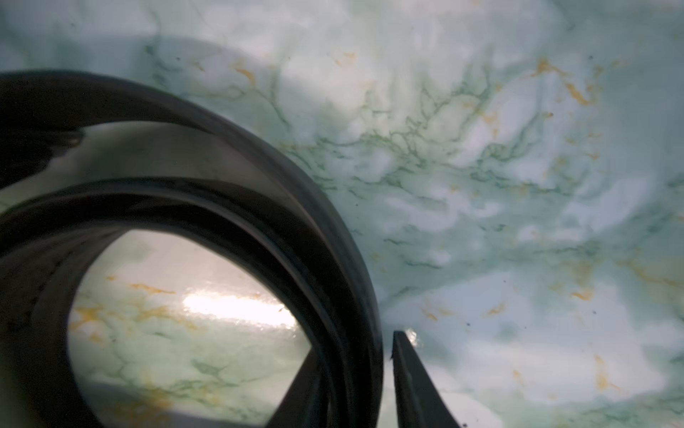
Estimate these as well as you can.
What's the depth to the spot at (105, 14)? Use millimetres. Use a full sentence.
The range from the camera to the spot at (105, 14) is 91 mm.
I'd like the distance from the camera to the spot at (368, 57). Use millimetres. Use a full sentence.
The spot at (368, 57) has a depth from the camera of 94 mm.
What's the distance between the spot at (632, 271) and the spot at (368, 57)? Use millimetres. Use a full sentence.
The direct distance between the spot at (632, 271) and the spot at (368, 57) works out to 144 mm.
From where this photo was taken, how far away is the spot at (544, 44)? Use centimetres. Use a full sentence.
Relative to the camera, the spot at (544, 44) sits at a depth of 9.5 cm.
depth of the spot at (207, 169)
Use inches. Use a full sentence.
From the viewpoint of this photo, the spot at (207, 169) is 3.8 in away.
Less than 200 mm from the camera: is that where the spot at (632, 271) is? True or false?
True
